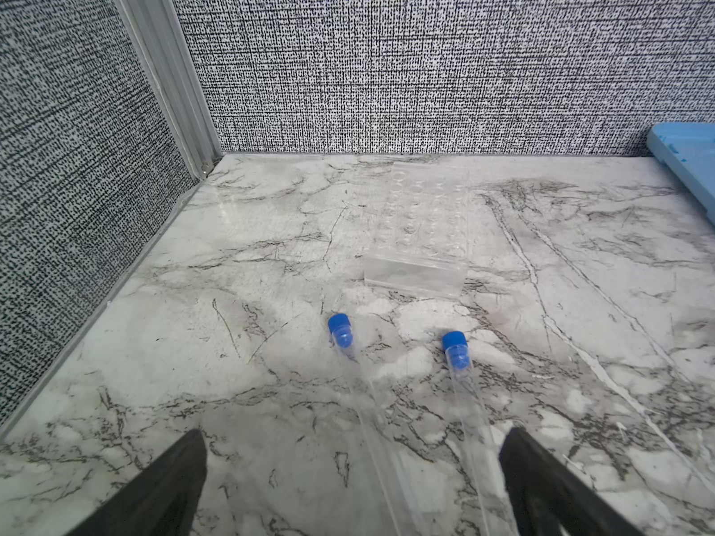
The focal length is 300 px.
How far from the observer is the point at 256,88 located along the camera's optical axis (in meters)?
0.413

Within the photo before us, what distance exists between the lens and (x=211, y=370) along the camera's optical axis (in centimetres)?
20.3

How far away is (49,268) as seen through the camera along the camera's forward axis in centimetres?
26.6

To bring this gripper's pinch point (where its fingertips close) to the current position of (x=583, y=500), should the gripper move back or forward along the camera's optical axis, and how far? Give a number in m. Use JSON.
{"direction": "back", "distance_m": 0.027}

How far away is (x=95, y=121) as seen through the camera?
307 mm

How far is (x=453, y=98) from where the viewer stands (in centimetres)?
40.0

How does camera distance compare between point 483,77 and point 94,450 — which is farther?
point 483,77

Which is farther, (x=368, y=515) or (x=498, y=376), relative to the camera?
(x=498, y=376)

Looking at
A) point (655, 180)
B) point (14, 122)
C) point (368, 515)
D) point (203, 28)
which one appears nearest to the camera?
point (368, 515)

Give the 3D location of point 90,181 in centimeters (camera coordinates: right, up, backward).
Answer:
(-27.3, 8.3, -30.3)

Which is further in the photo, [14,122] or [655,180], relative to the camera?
[655,180]

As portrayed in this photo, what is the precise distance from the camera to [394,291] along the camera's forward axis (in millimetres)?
244

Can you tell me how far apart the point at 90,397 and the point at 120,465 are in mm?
55

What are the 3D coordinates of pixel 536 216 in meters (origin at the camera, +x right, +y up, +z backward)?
(0.178, 0.047, -0.303)

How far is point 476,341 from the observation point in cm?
21.3

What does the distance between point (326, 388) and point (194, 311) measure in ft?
0.414

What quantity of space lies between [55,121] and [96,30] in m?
0.109

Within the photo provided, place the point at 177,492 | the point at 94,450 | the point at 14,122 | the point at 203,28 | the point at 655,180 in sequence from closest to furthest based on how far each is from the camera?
the point at 177,492
the point at 94,450
the point at 14,122
the point at 655,180
the point at 203,28

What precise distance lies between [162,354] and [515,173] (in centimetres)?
39.3

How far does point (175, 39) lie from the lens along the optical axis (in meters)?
0.373

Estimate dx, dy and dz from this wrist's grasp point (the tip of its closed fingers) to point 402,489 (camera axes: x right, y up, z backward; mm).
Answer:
(26, -56, -63)

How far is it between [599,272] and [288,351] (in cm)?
25.8

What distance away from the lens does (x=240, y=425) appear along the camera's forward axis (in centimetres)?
17.9

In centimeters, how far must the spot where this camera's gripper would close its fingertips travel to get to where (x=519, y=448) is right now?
4.9

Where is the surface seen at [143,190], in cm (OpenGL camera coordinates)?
(-26.7, 9.0, -36.9)

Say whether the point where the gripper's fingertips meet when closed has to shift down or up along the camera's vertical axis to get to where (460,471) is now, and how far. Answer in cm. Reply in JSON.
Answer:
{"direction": "down", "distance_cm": 4.9}

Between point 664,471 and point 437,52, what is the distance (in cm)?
41.0
